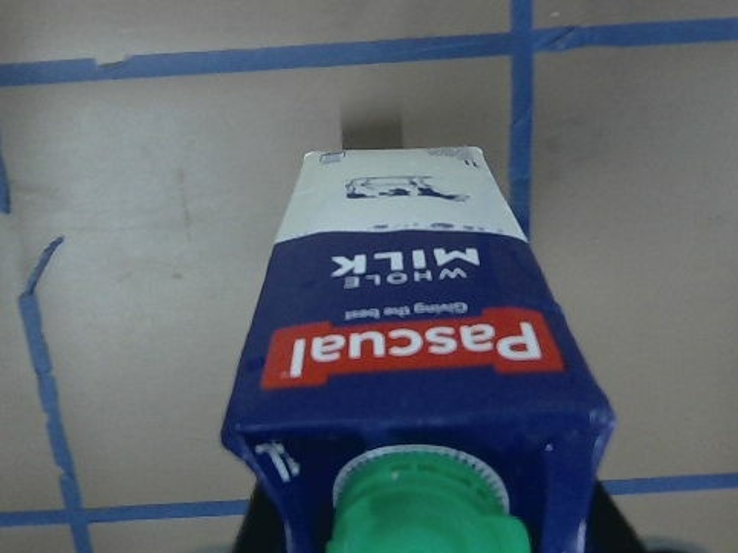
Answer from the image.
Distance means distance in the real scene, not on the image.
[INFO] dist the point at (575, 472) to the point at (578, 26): 23.9 centimetres
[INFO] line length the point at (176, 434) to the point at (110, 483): 4.9 centimetres
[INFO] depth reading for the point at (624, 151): 32.7 centimetres
